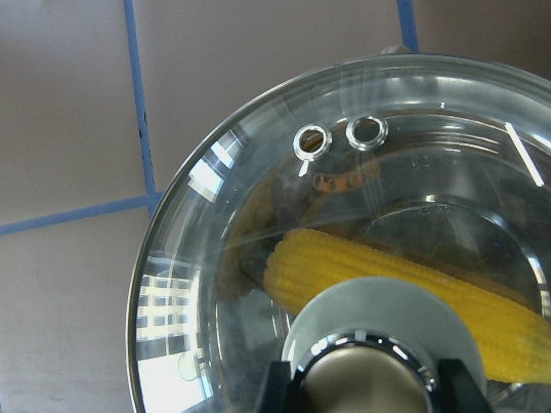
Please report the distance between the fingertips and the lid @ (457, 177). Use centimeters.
About 10.9cm
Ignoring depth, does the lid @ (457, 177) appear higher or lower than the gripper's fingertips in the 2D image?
Higher
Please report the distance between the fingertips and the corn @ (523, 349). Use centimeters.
About 9.6cm
